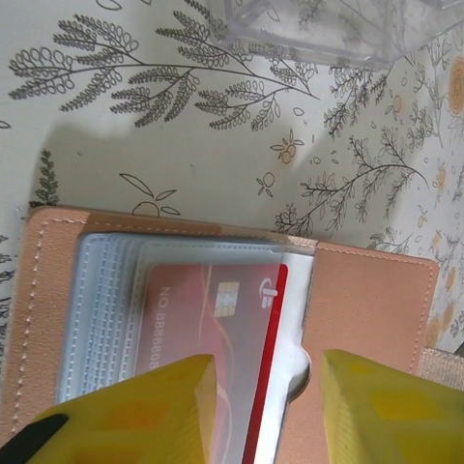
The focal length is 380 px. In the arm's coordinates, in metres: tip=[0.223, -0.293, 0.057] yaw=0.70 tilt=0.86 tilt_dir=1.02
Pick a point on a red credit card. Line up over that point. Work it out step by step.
Red credit card: pixel (220, 309)
Where the gripper would land: (203, 337)
Offset right in the image: about 0.007 m
Offset up in the image: about 0.007 m
Image right, in the arm's axes = (cos(yaw), sin(yaw)) = (cos(0.70), sin(0.70)) = (0.765, 0.644)
Image up, in the arm's axes = (-sin(yaw), cos(yaw)) = (-0.644, 0.765)
Move = offset right * image right + offset up * image up = 0.007 * (0.765, 0.644) + 0.007 * (-0.644, 0.765) = (0.001, 0.010) m
Target = tip + move = (0.223, -0.293) + (0.001, 0.010) = (0.224, -0.283) m
Length of the move = sqrt(0.001^2 + 0.010^2) = 0.010 m
Lined up already (within 0.02 m)? 0.010 < 0.02, so yes
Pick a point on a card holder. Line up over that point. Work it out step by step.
Card holder: pixel (370, 297)
Where the gripper would land: (203, 337)
Offset right in the image: about 0.076 m
Offset up in the image: about -0.006 m (measured parallel to the ground, though from here the point appears above the landing spot)
Image right, in the arm's axes = (cos(yaw), sin(yaw)) = (cos(0.70), sin(0.70)) = (0.765, 0.644)
Image up, in the arm's axes = (-sin(yaw), cos(yaw)) = (-0.644, 0.765)
Move = offset right * image right + offset up * image up = 0.076 * (0.765, 0.644) + (-0.006) * (-0.644, 0.765) = (0.062, 0.044) m
Target = tip + move = (0.223, -0.293) + (0.062, 0.044) = (0.285, -0.249) m
Length of the move = sqrt(0.062^2 + 0.044^2) = 0.076 m
Lined up already (within 0.02 m)? 0.076 >= 0.02, so no
